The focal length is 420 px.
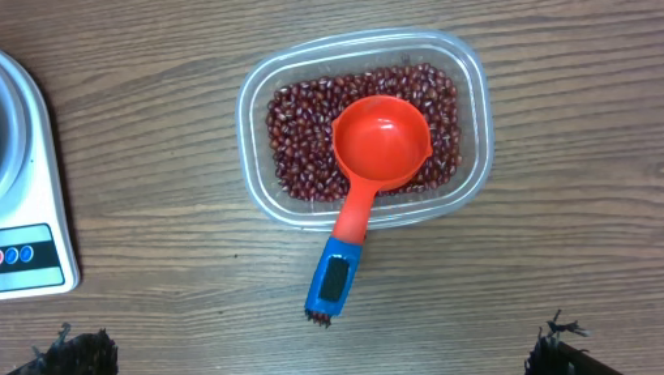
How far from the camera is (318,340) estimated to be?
0.35 metres

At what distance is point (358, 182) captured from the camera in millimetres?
272

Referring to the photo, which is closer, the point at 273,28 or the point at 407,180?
the point at 407,180

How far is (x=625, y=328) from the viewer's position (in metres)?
0.33

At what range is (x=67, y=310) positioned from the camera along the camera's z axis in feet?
1.22

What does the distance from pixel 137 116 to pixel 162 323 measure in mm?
179

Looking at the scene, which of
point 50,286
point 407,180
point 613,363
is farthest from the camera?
point 50,286

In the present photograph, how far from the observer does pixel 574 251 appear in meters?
0.33

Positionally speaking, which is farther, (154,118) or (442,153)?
(154,118)

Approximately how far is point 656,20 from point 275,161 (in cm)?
29.9

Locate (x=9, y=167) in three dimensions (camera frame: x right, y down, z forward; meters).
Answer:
(-0.255, -0.016, 0.329)

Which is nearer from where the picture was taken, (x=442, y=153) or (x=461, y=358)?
(x=442, y=153)

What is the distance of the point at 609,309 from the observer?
1.075 feet

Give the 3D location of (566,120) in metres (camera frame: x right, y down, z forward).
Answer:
(0.179, -0.051, 0.326)

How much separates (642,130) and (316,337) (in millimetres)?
300

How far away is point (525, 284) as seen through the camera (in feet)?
1.09

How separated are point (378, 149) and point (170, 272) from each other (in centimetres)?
21.2

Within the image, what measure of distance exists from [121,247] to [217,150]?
0.12m

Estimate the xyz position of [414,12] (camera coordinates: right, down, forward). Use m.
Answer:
(0.064, -0.136, 0.334)

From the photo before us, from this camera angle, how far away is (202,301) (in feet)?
1.18

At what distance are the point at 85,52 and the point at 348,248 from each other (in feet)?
0.94

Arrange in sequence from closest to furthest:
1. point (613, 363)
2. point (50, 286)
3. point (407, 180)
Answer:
point (407, 180) → point (613, 363) → point (50, 286)

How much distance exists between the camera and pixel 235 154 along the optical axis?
1.152ft
